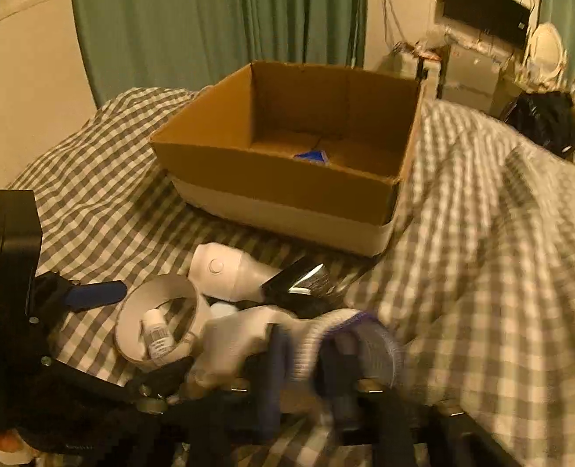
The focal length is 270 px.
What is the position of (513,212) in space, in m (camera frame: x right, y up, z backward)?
(0.219, 0.028, -0.196)

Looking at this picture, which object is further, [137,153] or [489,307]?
[137,153]

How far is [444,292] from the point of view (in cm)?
18.0

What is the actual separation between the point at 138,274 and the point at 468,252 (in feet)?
1.00

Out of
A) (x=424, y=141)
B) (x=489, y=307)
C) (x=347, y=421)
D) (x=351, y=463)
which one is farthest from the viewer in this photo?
(x=424, y=141)

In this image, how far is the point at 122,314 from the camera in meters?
0.19

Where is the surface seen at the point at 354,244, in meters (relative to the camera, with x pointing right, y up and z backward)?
(0.054, -0.009, -0.214)

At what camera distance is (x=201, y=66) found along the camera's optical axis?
1289 mm

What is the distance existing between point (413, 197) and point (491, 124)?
275 mm

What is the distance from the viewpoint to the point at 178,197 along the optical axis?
1.043 feet

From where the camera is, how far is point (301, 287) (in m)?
0.19

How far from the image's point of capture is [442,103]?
0.40 meters

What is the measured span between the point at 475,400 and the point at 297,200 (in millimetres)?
170

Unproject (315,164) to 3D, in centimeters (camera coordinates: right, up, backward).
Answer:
(1.7, 4.3, -16.4)

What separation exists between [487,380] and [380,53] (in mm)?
2251

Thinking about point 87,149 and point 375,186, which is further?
point 87,149

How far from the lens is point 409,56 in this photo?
1317 millimetres

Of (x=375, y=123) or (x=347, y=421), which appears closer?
(x=347, y=421)

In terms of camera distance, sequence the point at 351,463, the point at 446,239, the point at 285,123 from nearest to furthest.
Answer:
1. the point at 351,463
2. the point at 446,239
3. the point at 285,123

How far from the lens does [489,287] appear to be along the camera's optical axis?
138 mm

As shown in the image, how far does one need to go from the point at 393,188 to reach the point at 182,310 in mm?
194

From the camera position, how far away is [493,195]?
251mm

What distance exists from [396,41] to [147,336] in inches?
89.49
